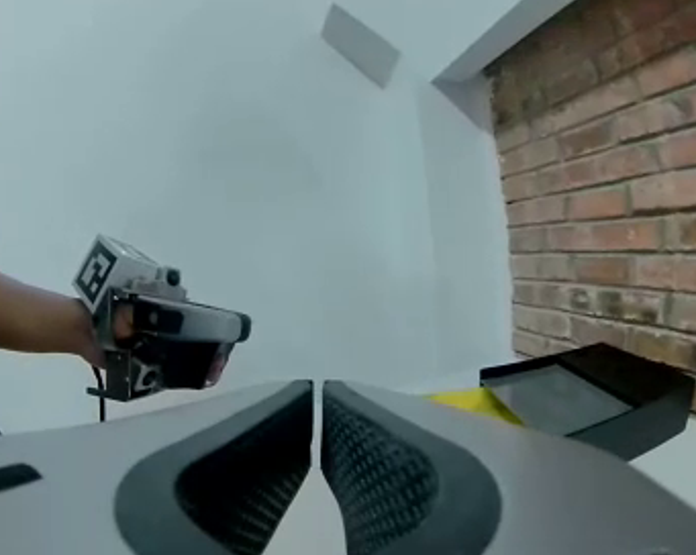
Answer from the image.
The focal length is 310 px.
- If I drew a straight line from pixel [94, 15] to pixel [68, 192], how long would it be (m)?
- In the real scene, pixel [94, 15] and pixel [68, 192] are separated by 0.600 metres, point to point.
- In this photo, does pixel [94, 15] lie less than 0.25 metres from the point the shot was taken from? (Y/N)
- N
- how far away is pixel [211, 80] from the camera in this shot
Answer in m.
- From the lens, pixel [211, 80] is about 0.695 metres away.
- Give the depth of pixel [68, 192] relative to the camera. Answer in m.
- Pixel [68, 192] has a depth from the camera of 0.618 metres.
